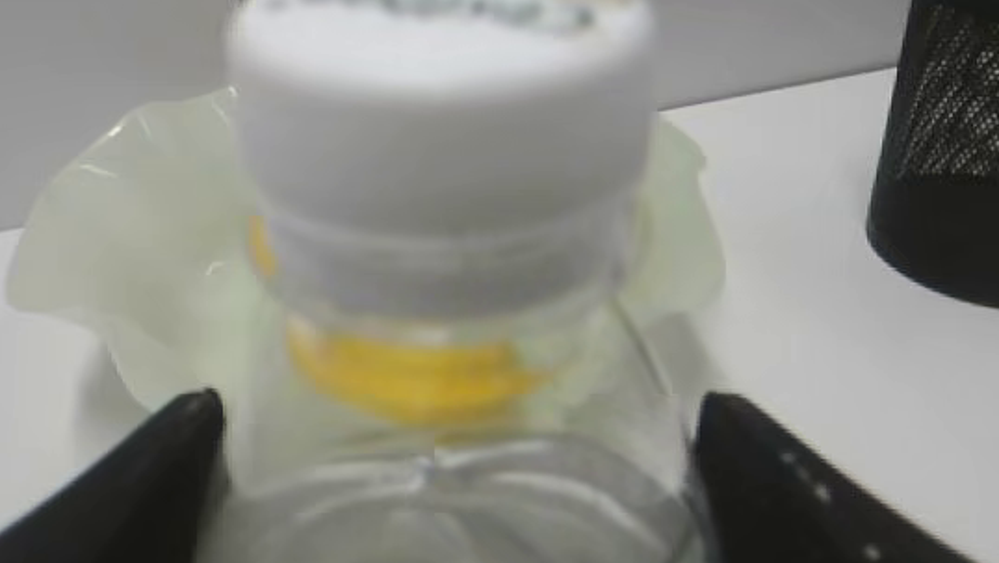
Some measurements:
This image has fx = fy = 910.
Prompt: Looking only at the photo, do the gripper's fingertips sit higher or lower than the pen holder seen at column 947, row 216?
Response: lower

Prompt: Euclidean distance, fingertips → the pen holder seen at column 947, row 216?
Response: approximately 24.9 cm

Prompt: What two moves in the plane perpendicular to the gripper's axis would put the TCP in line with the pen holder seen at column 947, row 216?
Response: right: 16.5 cm, then down: 3.4 cm

